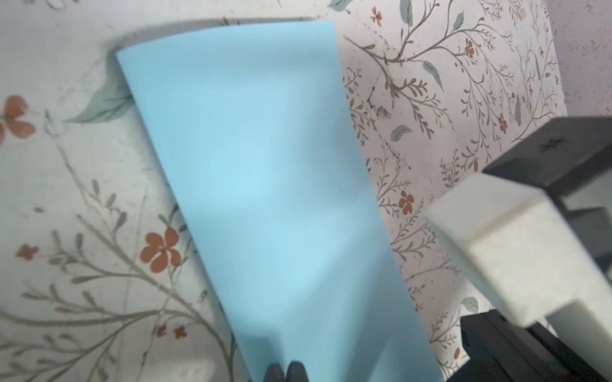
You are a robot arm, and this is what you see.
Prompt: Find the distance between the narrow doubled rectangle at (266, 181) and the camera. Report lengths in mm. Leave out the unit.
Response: 103

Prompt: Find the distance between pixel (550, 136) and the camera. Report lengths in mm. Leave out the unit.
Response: 84

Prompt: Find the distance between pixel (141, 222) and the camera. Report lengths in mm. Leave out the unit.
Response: 85

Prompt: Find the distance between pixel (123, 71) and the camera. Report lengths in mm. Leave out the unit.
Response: 87

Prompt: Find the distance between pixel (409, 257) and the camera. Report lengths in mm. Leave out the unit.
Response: 170

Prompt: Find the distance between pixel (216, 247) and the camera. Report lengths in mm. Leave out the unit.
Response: 91

